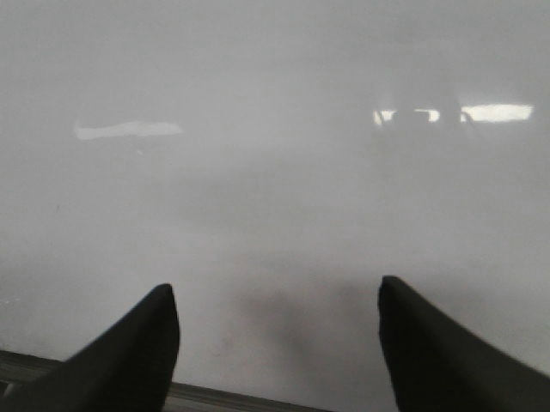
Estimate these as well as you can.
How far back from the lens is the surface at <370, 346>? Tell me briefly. Close to 21.3 cm.
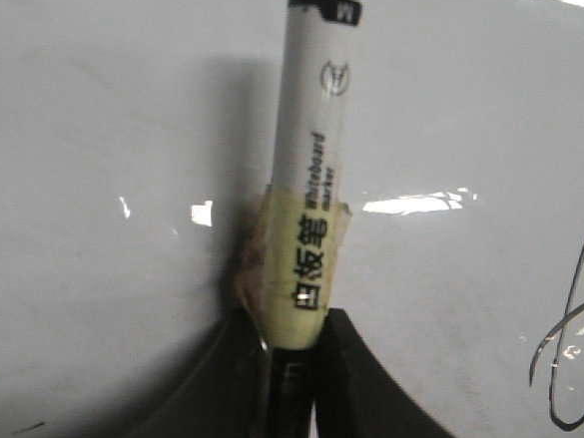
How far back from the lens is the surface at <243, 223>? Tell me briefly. Close to 13.0 cm.
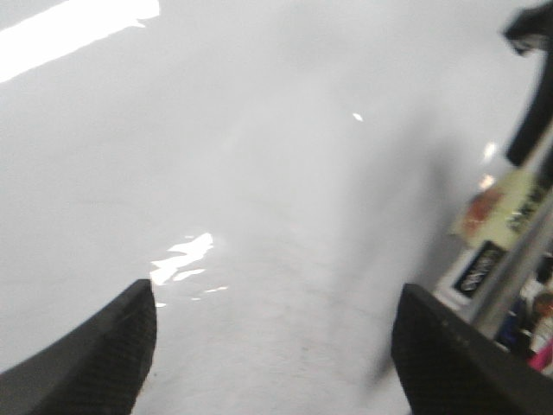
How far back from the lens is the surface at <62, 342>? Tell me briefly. Close to 7.9 cm.
